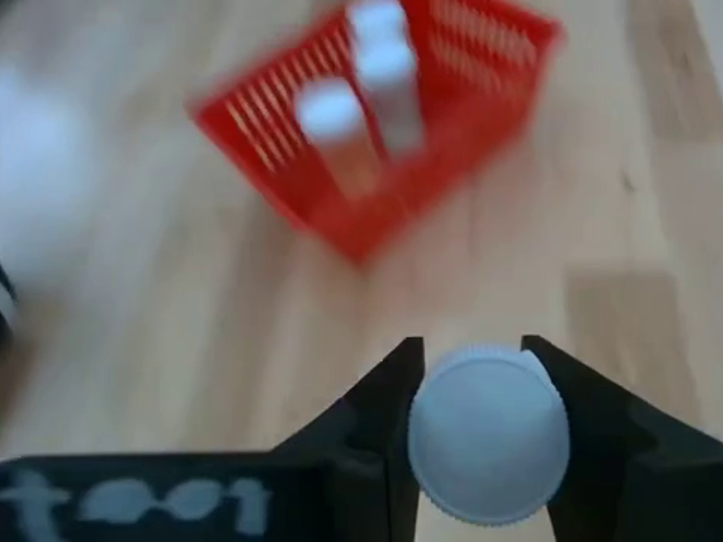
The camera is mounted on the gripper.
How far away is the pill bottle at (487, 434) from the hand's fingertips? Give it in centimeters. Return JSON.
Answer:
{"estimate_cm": 3}
